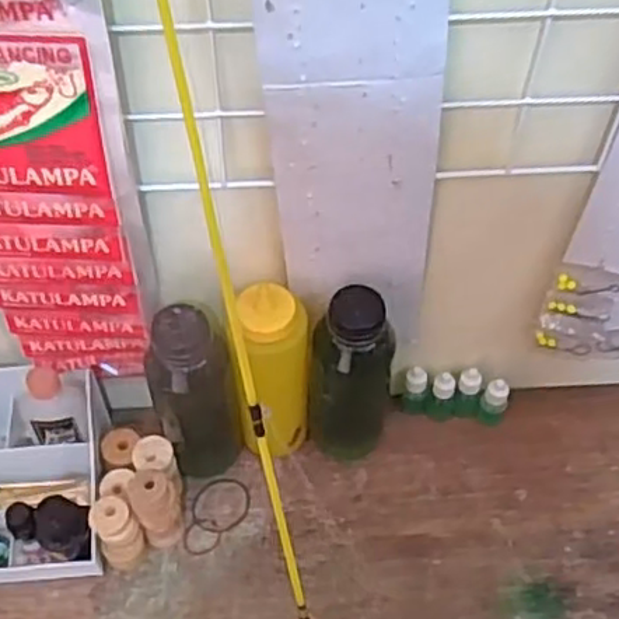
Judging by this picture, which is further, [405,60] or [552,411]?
[552,411]

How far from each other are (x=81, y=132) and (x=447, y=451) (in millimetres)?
429

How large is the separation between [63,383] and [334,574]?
263 mm

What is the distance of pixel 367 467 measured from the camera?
0.739 metres

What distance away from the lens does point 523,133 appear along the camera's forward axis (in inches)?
20.78

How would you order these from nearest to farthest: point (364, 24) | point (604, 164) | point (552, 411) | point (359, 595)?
point (364, 24)
point (604, 164)
point (359, 595)
point (552, 411)

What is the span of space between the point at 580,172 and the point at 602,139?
0.030m

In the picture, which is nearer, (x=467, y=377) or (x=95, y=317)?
(x=95, y=317)

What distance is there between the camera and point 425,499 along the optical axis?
72.2cm

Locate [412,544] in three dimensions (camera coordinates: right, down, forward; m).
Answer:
(0.083, 0.190, 0.695)

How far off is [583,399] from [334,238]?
1.064ft

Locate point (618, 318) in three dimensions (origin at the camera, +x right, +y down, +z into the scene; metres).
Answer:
(0.232, 0.007, 0.651)

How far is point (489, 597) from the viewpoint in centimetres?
67.1

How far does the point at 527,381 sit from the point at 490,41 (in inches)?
13.79

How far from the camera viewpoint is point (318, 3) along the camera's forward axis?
42.6cm

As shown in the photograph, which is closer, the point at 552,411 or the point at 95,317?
the point at 95,317

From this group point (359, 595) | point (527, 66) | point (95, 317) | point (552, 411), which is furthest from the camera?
point (552, 411)

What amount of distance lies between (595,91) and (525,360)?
0.275 meters

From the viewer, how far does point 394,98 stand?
1.574 feet

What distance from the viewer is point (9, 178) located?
0.487 m

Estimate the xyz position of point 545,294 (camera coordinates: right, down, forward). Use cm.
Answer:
(18.1, -1.1, 66.5)

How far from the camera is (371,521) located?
0.710 metres

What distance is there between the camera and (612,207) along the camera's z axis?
0.564 metres
